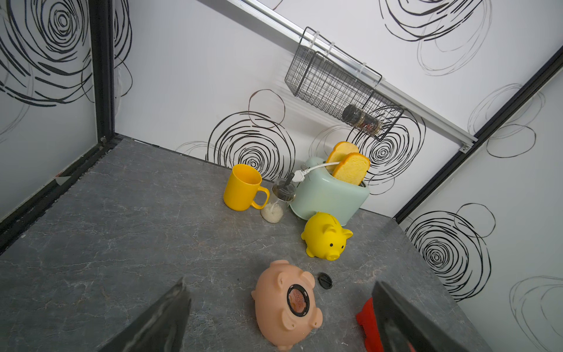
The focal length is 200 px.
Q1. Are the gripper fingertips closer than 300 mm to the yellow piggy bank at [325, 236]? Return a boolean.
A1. false

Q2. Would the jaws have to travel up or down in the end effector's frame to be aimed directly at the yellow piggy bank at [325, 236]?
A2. It's down in the gripper's frame.

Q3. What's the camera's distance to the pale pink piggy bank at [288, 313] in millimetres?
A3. It's about 300 mm away.

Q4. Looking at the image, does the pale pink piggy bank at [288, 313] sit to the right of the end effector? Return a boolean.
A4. true

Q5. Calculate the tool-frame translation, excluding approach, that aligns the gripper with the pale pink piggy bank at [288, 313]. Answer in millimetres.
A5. Move 13 mm right and 219 mm down.

